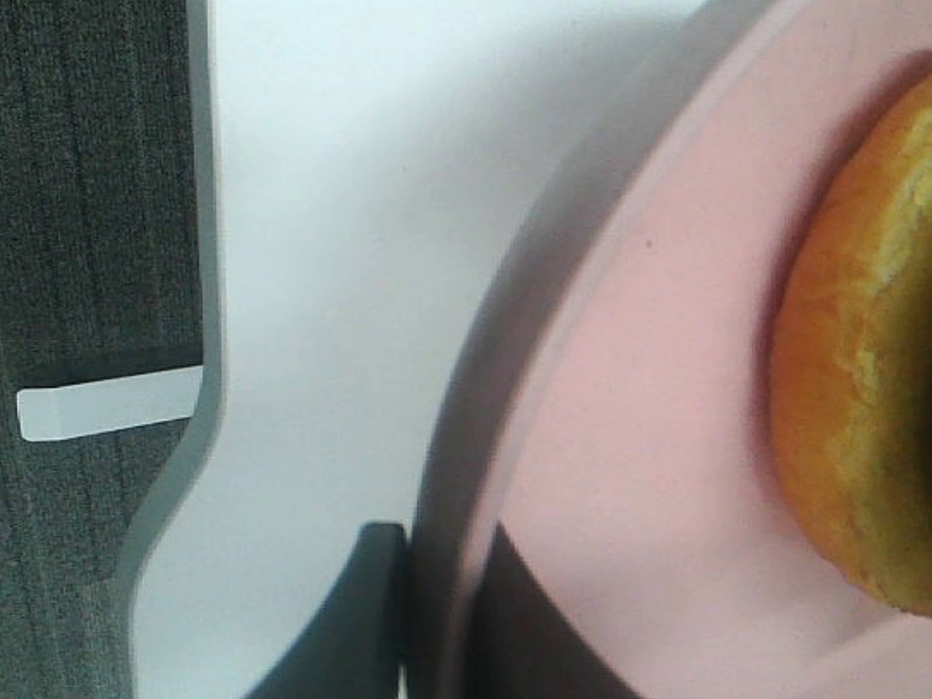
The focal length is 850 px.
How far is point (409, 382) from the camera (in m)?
0.215
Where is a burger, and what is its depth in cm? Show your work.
Position in the image: (879, 409)
Edges: (870, 134), (870, 593)
Size in the image = 593 - 134 = 459 px
Physical size ~ 7.2 cm
Depth = focal length * physical size / size in the image = 850 * 7.2 / 459 = 13.3 cm
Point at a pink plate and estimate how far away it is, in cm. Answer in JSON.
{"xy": [630, 426], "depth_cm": 13.0}
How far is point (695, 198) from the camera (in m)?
0.120
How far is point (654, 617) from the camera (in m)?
0.144
